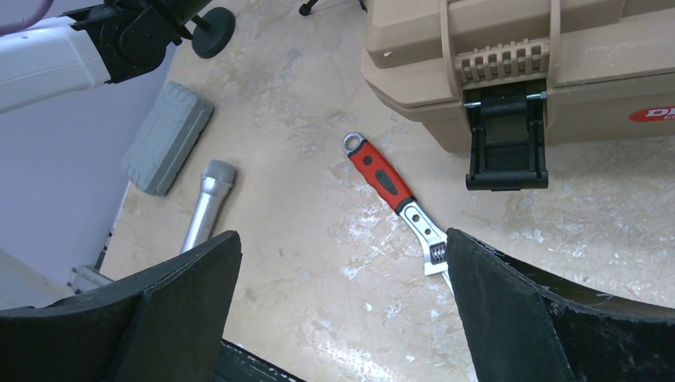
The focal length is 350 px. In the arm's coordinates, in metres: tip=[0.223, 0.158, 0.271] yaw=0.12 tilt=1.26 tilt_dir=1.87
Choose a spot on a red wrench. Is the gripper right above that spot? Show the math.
Red wrench: pixel (392, 186)
Going straight down, the gripper lands at: (462, 304)
Gap right in the picture ≈ -0.059 m
Gap up in the picture ≈ 0.135 m
Picture right, in the arm's axes = (cos(yaw), sin(yaw)) = (cos(0.12), sin(0.12)) = (0.993, 0.120)
Picture up, in the arm's axes = (-sin(yaw), cos(yaw)) = (-0.120, 0.993)
Move = gap right × picture right + gap up × picture up = -0.059 × (0.993, 0.120) + 0.135 × (-0.120, 0.993) = (-0.075, 0.127) m
New position = tip + move = (0.223, 0.158) + (-0.075, 0.127) = (0.148, 0.285) m
Length of the move = √((-0.075)² + 0.127²) = 0.147 m
Lined up (within 0.02 m)? 0.147 ≥ 0.02, so no
